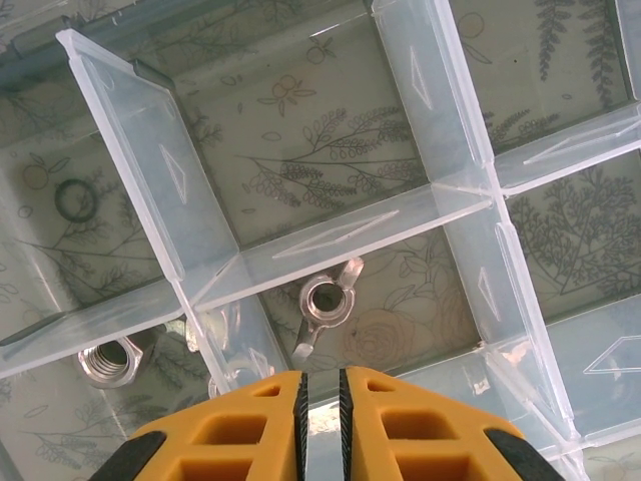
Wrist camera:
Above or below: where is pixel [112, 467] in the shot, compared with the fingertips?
below
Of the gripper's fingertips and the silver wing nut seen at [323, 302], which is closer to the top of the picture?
the silver wing nut seen at [323, 302]
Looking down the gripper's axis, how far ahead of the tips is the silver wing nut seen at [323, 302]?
51 mm
